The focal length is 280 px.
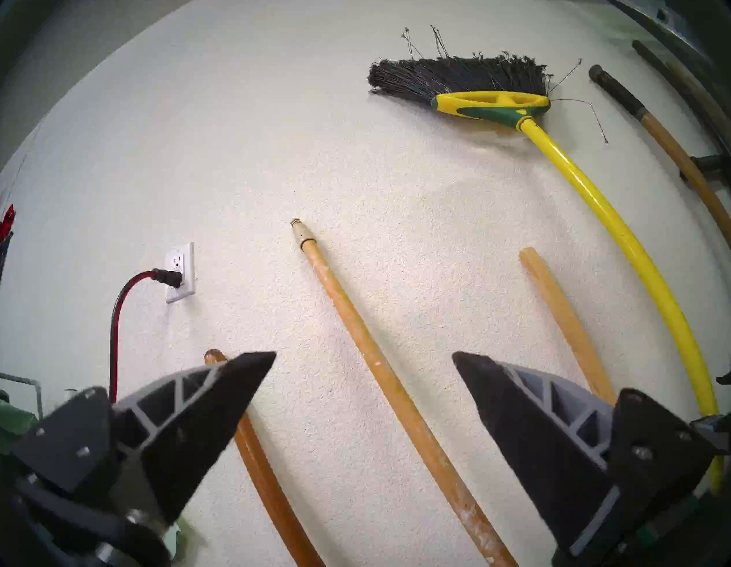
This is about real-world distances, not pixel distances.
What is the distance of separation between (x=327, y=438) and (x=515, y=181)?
522mm

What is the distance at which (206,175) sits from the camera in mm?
593

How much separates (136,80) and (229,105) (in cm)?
67.1

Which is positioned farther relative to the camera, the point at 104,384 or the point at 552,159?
the point at 104,384

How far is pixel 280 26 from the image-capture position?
77.2 centimetres

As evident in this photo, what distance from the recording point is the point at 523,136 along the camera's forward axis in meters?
0.500

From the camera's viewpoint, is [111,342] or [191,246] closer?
[111,342]

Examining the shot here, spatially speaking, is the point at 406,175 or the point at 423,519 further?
the point at 406,175

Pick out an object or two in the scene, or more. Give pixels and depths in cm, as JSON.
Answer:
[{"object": "yellow-handled broom", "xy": [620, 222], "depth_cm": 29.6}, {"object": "long pale pole", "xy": [347, 313], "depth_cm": 38.1}, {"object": "short slat", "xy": [564, 318], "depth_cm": 35.6}]

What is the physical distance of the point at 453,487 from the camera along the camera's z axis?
0.256 metres

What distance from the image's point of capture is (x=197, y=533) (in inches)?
14.31

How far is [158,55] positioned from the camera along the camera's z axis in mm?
899

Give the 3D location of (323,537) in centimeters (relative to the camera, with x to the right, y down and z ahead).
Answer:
(-5.9, 36.1, 34.5)

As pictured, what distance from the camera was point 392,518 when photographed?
34.1 cm

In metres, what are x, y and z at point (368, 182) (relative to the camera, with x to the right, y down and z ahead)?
(0.006, -0.189, 0.517)

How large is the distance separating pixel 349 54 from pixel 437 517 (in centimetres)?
97.2

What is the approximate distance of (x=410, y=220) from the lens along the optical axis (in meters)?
0.479

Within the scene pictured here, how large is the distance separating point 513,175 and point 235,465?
670mm
